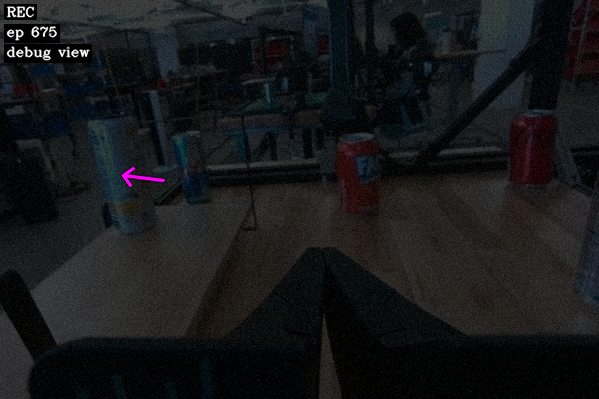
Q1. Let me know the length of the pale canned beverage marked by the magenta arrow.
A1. 6 inches

